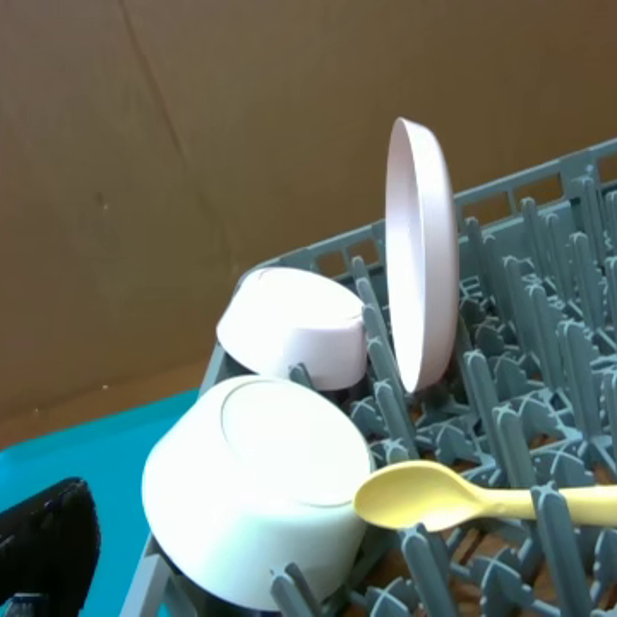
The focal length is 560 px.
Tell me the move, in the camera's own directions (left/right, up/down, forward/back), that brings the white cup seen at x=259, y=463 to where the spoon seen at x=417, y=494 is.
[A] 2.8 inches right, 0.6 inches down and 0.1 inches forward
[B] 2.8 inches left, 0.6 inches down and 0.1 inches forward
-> A
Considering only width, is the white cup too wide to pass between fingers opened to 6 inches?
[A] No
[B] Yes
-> A
